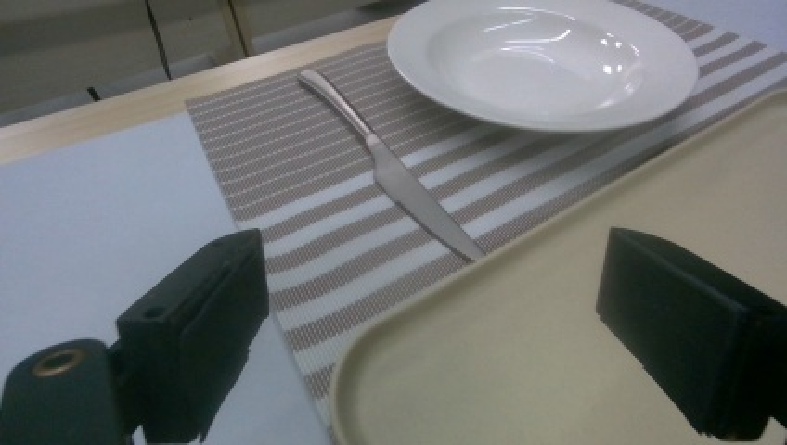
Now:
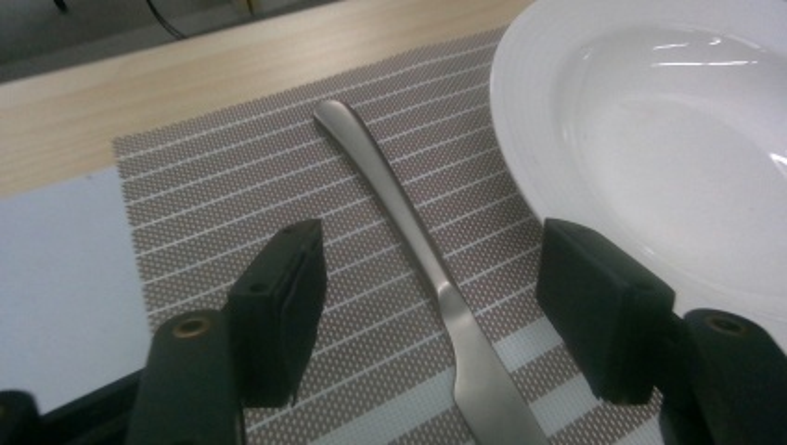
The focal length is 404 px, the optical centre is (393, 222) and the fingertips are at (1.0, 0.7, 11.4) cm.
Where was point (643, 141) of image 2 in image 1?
[491, 70]
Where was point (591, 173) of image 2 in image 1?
[458, 84]
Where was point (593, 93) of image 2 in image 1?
[457, 51]
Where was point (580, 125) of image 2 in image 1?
[447, 65]
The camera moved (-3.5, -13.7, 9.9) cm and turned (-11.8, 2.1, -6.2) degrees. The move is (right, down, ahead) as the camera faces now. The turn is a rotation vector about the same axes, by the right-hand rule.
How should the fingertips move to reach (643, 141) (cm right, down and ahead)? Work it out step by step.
Match in image 1: (491, 70)
Lens distortion: small
Corrected for the turn = (491, 70) rotated by (11.8, -2.1, 6.2) degrees = (507, -20)
Shift in y = -20 − 141 = -161 px
Pixels from centre = -20 − 222 = -242 px
Depth = (focal length × move down − pixels from centre × move ahead) / shift = (404 × (-13.7) − (-242) × 9.9) / (-161) = (-5534.8 − (-2395.8)) / (-161) = -3139 / (-161) = 19.5 cm
Right of the camera = (x − centre x) × depth / focal length = (643 − 393) × 19.5 / 404 = 12.1 cm
Down from the camera = (y − centre y) × depth / focal length = (141 − 222) × 19.5 / 404 = -3.9 cm
Offset = (right, down, depth) − fingertips = (12.1, -3.9, 19.5) − (1.0, 0.7, 11.4) = (11.1, -4.6, 8.1) cm
If I closed now, would that point be between the fingertips? no
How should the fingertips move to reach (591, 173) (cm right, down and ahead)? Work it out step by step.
Match in image 1: (458, 84)
Lens distortion: small
Corrected for the turn = (458, 84) rotated by (11.8, -2.1, 6.2) degrees = (469, -8)
Shift in y = -8 − 173 = -181 px
Pixels from centre = -8 − 222 = -230 px
Depth = (focal length × move down − pixels from centre × move ahead) / shift = (404 × (-13.7) − (-230) × 9.9) / (-181) = (-5534.8 − (-2277)) / (-181) = -3257.8 / (-181) = 18.0 cm
Right of the camera = (x − centre x) × depth / focal length = (591 − 393) × 18.0 / 404 = 8.8 cm
Down from the camera = (y − centre y) × depth / focal length = (173 − 222) × 18.0 / 404 = -2.2 cm
Offset = (right, down, depth) − fingertips = (8.8, -2.2, 18.0) − (1.0, 0.7, 11.4) = (7.8, -2.9, 6.6) cm
If I closed now, would that point be between the fingertips? no
